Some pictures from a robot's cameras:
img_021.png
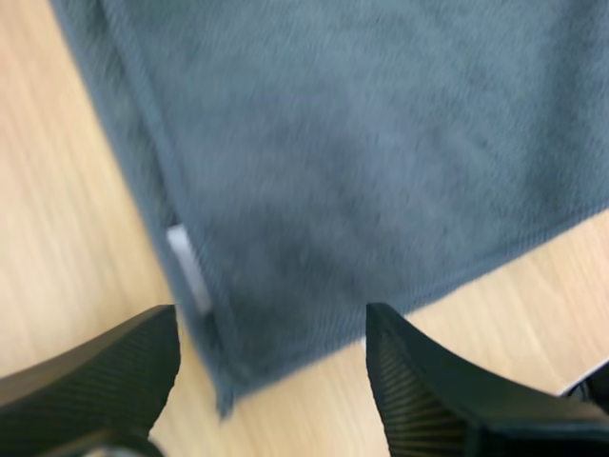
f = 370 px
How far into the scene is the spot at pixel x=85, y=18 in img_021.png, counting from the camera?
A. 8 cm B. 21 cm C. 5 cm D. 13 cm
D

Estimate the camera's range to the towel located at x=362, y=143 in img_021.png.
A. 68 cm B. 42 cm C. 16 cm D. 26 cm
C

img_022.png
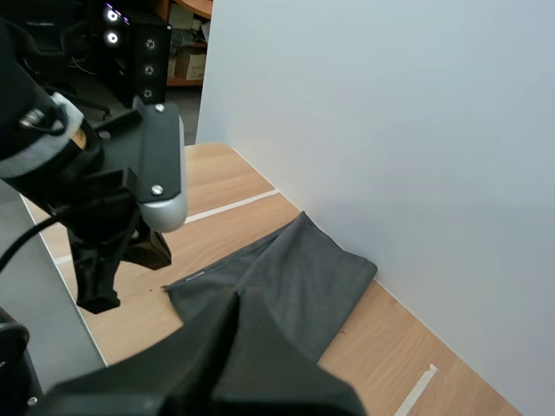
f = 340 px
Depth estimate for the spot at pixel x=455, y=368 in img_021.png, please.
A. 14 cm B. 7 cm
B

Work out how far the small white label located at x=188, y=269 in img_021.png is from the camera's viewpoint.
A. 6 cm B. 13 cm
B

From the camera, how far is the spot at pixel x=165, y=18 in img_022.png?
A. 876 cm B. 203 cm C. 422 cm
B

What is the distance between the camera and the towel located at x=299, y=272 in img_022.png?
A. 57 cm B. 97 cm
A

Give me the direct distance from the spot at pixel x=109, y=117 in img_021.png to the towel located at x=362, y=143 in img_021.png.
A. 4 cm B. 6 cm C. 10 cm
C

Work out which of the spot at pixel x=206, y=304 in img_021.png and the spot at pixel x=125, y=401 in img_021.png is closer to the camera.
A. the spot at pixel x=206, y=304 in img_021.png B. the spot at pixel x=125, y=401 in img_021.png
B

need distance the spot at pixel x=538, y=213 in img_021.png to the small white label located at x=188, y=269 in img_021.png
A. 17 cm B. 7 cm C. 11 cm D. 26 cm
A

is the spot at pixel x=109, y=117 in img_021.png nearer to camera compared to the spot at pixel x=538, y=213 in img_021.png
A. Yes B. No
A

